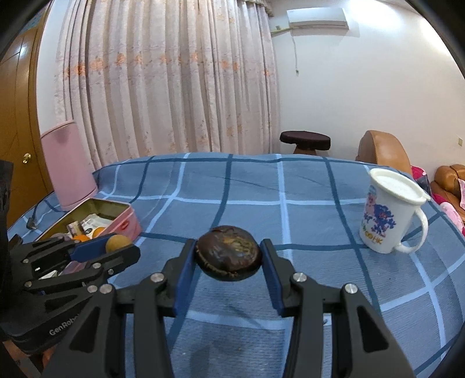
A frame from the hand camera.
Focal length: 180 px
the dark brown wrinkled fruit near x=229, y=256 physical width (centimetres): 4.0
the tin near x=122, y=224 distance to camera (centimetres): 22.2
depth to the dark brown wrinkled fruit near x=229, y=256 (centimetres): 9.8
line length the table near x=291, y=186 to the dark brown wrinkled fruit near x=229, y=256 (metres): 0.258
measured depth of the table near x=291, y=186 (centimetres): 31.9
